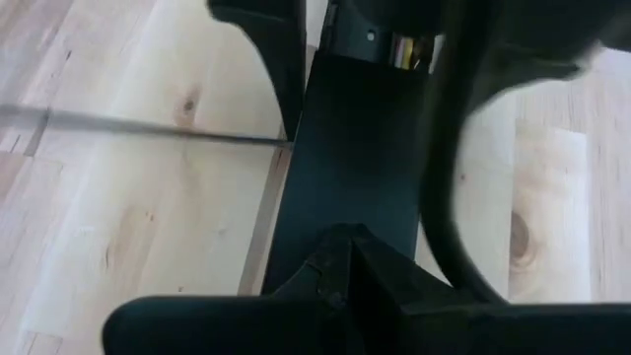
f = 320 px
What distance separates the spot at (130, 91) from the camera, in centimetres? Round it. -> 15 cm.
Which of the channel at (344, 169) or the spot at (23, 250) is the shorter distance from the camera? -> The channel at (344, 169).
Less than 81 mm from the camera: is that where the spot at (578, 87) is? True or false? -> False.
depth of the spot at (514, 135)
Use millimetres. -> 160 mm.
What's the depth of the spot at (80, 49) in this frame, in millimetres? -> 155 mm.
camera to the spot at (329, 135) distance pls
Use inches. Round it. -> 4 in.
